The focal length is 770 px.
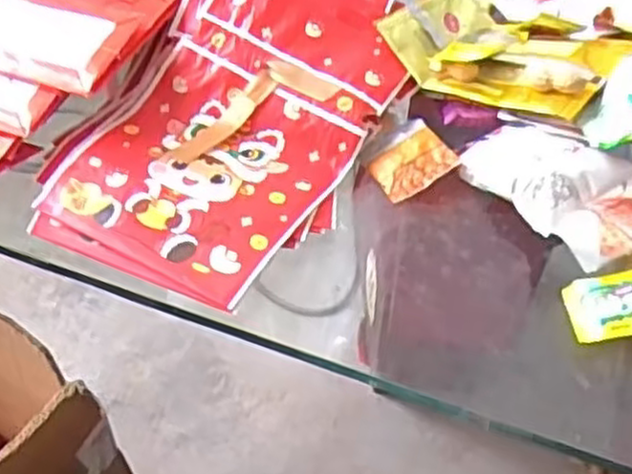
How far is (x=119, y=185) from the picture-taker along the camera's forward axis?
457 millimetres

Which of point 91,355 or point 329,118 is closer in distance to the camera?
point 329,118

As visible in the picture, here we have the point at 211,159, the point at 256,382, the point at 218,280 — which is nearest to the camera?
the point at 218,280

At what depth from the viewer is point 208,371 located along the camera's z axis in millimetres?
945

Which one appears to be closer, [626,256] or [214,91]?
[626,256]

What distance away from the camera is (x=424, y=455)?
34.62 inches

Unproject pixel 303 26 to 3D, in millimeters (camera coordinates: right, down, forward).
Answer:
(-9, -141, 516)

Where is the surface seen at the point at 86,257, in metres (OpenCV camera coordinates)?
(-0.135, 0.012, 0.442)

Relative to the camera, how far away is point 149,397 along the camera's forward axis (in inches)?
36.48

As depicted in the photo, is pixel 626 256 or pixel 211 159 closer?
pixel 626 256

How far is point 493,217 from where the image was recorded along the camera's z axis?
0.480 metres

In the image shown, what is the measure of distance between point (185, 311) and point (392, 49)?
22.5cm

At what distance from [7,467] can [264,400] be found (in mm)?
514

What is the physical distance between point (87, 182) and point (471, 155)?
23.8cm

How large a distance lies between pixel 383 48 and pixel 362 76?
0.028 m

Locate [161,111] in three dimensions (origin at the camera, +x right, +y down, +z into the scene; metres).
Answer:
(-0.103, -0.084, 0.506)

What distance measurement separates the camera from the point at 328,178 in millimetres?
486

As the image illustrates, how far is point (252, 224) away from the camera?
0.444 metres

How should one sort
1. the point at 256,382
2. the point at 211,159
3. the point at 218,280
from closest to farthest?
the point at 218,280 < the point at 211,159 < the point at 256,382

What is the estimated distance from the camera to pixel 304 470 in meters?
0.867

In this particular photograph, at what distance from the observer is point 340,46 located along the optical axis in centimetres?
51.3

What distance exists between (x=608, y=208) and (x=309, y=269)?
0.585m

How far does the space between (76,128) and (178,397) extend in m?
0.507
